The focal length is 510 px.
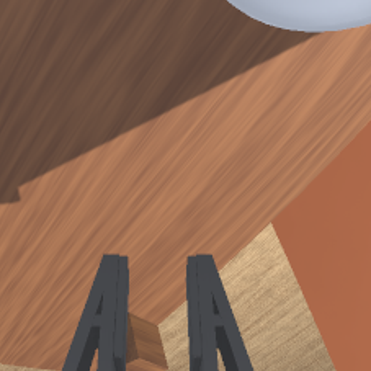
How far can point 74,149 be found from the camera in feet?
0.643

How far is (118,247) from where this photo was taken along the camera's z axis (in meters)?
0.250

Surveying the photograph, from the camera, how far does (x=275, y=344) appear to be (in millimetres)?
2419

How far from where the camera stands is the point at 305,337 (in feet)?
8.090
